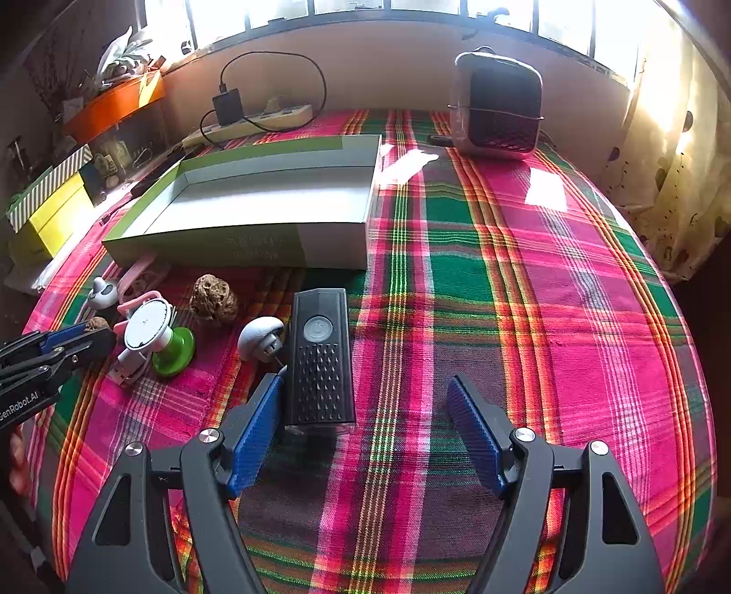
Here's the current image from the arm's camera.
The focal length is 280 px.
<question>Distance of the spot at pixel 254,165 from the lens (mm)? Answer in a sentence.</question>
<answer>Relative to the camera, the spot at pixel 254,165 sits at a depth of 259 millimetres.</answer>
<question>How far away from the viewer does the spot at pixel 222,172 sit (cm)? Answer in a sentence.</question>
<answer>From the viewpoint of this photo, the spot at pixel 222,172 is 26.6 centimetres away.</answer>
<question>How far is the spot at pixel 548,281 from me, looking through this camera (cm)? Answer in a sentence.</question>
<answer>Measured from the camera, the spot at pixel 548,281 is 15.9 centimetres away.</answer>
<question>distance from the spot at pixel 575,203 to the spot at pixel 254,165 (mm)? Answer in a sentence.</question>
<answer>A string stretched from the spot at pixel 575,203 to the spot at pixel 254,165 would measure 353 millimetres.</answer>
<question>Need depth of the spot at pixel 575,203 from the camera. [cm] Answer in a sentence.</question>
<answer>From where the picture was taken, the spot at pixel 575,203 is about 22.8 centimetres away.</answer>
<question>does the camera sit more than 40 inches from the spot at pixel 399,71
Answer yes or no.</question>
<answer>no</answer>
